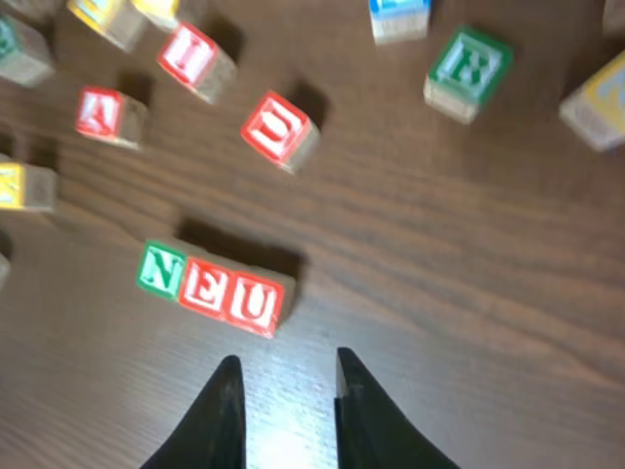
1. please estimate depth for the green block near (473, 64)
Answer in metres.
It's 0.205 metres away.
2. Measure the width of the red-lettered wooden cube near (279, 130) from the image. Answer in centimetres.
4.1 centimetres, roughly.
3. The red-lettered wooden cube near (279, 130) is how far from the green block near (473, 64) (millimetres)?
Just about 102 millimetres.
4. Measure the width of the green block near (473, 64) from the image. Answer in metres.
Somewhere near 0.030 metres.
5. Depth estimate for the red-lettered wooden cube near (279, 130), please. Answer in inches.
Approximately 9.2 inches.
